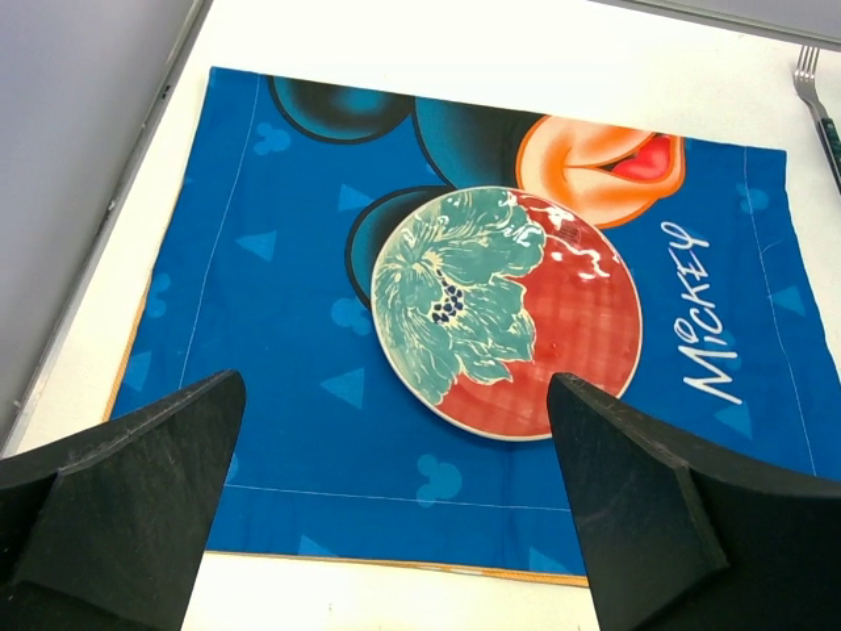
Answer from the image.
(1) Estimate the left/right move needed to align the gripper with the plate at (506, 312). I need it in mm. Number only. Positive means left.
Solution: -78
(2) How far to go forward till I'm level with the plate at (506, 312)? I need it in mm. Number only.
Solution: 190
